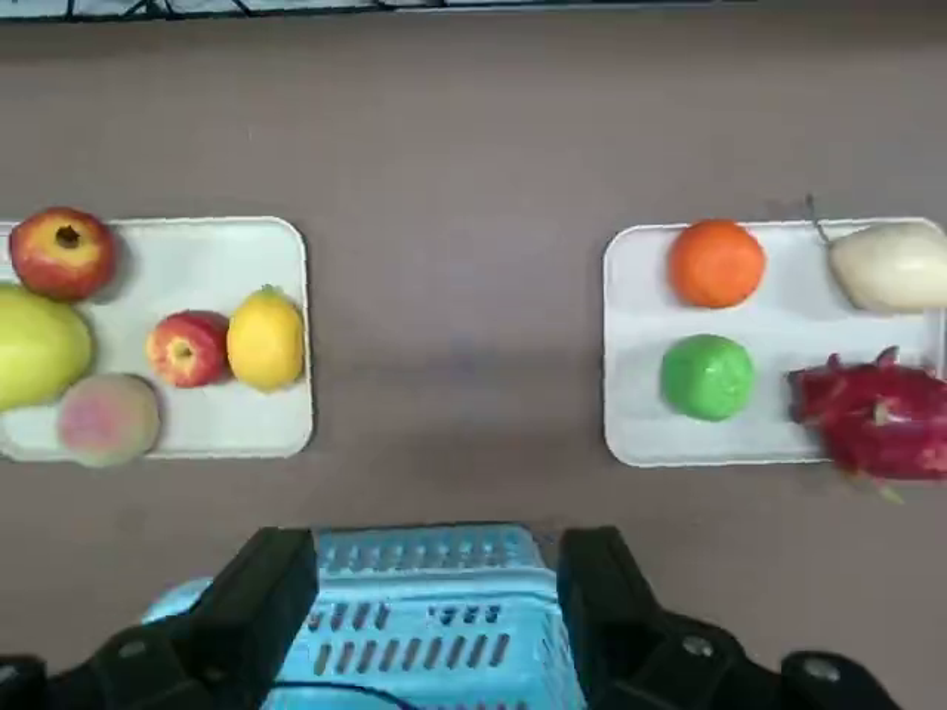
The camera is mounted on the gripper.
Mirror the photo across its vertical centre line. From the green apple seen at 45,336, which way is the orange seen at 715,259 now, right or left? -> left
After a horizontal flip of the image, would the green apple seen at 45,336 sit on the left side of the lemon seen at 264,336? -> no
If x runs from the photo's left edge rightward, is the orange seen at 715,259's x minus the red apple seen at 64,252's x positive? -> yes
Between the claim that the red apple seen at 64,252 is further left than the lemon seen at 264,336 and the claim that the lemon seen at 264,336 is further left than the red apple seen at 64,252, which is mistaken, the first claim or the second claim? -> the second claim
